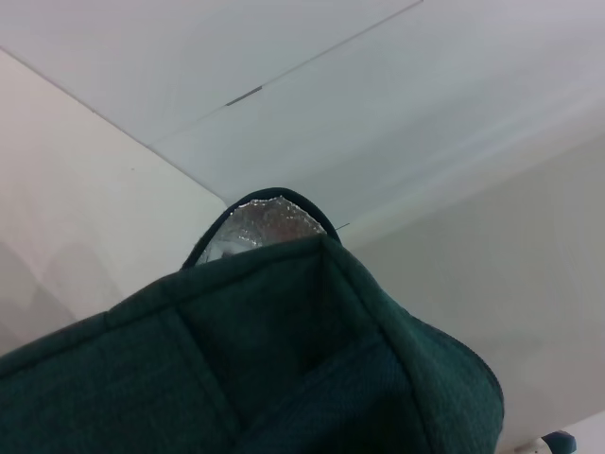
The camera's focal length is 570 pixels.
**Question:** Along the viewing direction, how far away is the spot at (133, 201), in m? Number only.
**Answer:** 0.542

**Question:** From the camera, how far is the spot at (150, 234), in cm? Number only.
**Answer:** 54.7

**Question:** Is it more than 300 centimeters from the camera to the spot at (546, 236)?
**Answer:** no

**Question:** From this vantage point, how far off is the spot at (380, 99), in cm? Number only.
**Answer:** 75.3

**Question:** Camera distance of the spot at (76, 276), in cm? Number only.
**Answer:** 39.1

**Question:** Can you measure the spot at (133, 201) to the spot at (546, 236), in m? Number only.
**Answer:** 1.221

